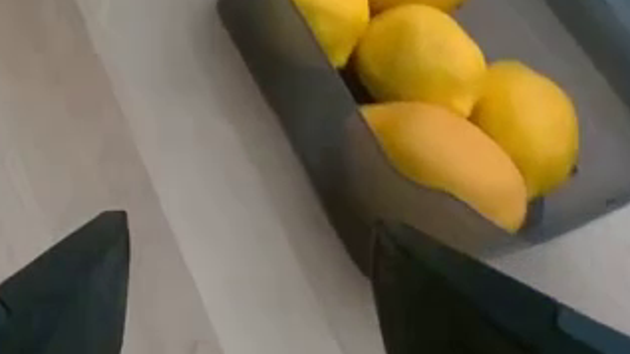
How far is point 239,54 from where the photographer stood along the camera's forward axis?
0.31 m

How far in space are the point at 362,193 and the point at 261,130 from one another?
6.3cm

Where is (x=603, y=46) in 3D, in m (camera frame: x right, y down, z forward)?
(0.128, -0.060, 0.316)

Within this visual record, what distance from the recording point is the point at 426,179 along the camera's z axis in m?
0.25

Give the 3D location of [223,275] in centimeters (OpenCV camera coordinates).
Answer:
(-3.7, 3.9, 25.9)

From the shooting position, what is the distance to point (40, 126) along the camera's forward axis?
9.92 inches

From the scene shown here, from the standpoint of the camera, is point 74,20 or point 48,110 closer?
point 48,110

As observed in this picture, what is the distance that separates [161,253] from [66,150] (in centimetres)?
5.8

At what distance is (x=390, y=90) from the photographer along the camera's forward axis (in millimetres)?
293

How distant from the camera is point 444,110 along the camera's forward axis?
0.27 m

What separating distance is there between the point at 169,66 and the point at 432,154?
12.4cm

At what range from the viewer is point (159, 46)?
0.30 meters

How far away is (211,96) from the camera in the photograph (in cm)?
29.6

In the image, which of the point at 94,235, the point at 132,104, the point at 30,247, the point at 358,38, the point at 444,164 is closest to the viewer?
the point at 94,235

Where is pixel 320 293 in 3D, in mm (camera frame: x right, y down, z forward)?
(1, 48, 275)

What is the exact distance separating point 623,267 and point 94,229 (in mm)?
321

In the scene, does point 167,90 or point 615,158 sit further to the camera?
point 615,158

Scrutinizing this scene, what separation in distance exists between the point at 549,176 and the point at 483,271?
228mm

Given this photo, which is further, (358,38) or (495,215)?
(358,38)

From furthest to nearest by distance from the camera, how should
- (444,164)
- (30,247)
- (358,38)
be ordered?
(358,38) > (444,164) > (30,247)

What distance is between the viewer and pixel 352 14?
29.0cm

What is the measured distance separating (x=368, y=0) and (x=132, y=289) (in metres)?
0.17

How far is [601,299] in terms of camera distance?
13.30 inches
